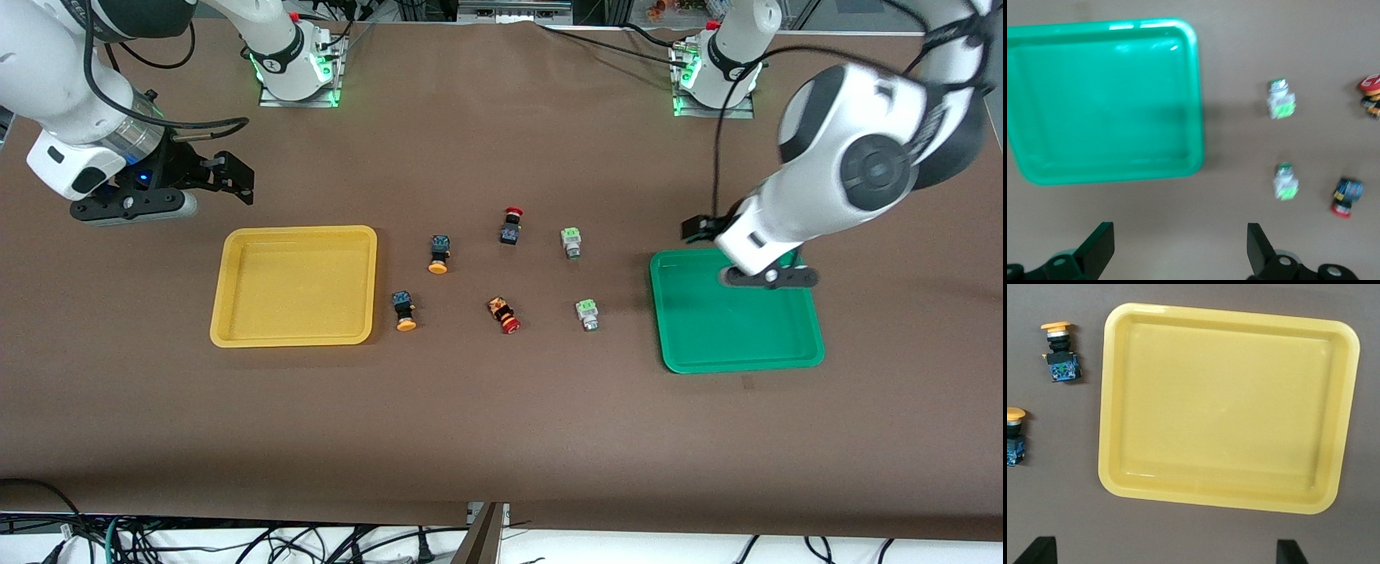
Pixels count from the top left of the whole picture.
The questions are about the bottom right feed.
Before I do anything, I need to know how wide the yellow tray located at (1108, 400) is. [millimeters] approximately 333 millimeters
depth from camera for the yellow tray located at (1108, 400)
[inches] approximately 20.0 inches
